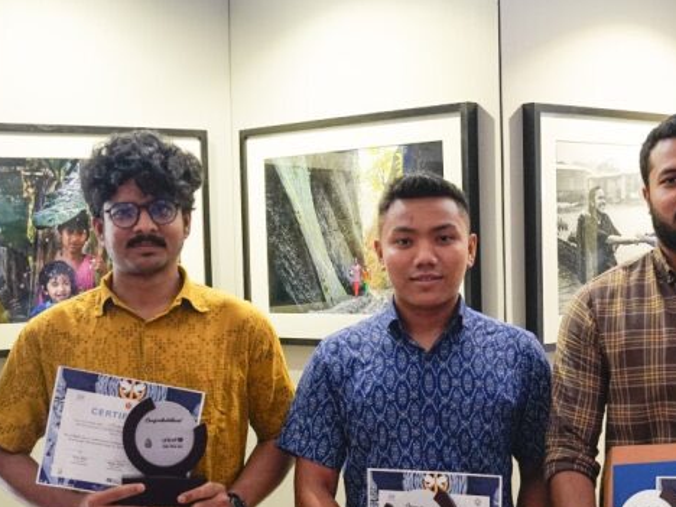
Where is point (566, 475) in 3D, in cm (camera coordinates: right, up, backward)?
(46, -45, -248)

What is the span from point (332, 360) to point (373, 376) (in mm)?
99

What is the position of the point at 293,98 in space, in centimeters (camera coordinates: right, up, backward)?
(-14, 49, -403)

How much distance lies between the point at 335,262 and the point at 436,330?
1.27 meters

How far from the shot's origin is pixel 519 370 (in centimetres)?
261

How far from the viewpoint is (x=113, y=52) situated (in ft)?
13.1

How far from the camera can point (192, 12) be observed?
4156 millimetres

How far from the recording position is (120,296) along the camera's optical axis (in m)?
2.81

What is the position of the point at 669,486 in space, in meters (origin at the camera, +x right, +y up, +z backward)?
(0.63, -0.44, -2.32)

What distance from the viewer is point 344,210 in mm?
3866

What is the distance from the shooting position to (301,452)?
8.66ft

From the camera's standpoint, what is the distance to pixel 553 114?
3595 mm

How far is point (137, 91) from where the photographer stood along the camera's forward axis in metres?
4.04

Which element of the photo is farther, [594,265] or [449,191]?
[594,265]

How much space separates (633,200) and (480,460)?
5.14ft

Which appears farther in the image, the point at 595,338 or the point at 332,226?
the point at 332,226

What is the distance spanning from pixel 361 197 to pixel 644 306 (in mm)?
1453

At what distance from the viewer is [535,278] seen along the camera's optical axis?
3.55 m

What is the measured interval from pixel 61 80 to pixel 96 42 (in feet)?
0.55

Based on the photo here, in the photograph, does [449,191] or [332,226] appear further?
[332,226]

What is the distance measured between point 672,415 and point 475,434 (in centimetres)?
40
